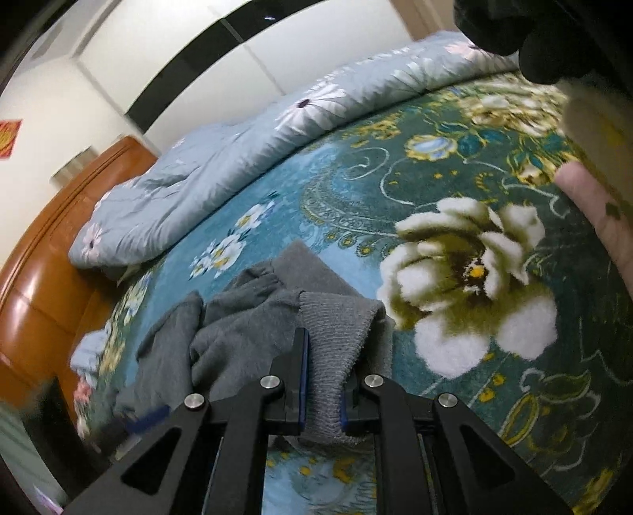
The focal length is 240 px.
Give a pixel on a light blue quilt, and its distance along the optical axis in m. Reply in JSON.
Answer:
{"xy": [222, 174], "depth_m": 0.537}

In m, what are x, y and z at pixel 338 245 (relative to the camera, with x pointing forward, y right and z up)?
(0.250, 0.024, 0.028)

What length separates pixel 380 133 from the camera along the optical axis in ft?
1.14

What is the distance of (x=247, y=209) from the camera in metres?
0.45

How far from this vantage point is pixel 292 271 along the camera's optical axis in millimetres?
206

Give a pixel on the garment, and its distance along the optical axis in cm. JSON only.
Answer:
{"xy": [222, 325], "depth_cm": 19.1}

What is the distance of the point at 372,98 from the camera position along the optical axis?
385 millimetres

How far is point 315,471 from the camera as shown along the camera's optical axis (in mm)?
125

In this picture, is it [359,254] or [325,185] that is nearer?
[359,254]

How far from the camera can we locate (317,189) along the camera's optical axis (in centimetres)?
34.3

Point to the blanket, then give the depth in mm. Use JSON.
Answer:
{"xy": [475, 277], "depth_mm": 146}

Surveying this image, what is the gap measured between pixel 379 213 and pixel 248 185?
39.1 centimetres

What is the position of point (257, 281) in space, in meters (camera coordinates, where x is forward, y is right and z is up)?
(0.210, -0.051, -0.008)

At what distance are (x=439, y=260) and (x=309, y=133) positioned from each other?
0.42 meters

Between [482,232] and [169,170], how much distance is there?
108.8 cm

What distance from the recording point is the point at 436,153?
0.25 meters

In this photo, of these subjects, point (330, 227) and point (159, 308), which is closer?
point (330, 227)

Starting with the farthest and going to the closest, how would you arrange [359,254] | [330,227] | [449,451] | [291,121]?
[291,121] → [330,227] → [359,254] → [449,451]

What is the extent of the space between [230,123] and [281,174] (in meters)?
1.38

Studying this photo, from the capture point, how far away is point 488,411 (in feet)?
0.31

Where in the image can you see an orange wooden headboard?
(48, 254)
